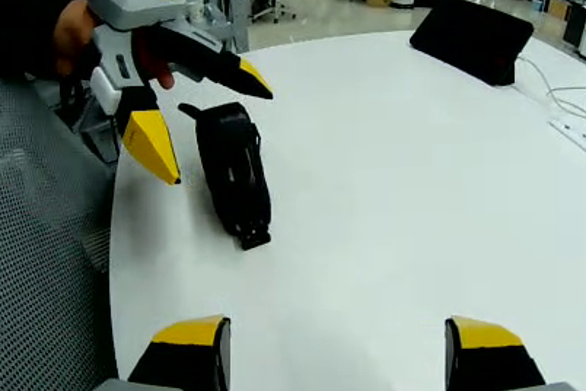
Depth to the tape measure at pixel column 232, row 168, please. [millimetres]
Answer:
221
